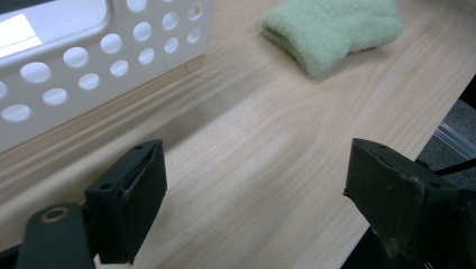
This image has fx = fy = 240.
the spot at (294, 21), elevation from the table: 1.9 cm.
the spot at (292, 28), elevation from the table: 1.8 cm.
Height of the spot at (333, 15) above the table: 2.3 cm.
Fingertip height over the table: 1.8 cm.
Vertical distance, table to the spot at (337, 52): 1.6 cm.
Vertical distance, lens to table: 11.7 cm.
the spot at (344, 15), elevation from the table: 2.4 cm.
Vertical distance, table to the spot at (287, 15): 1.9 cm.
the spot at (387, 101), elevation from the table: 0.0 cm.
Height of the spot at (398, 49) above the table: 0.0 cm.
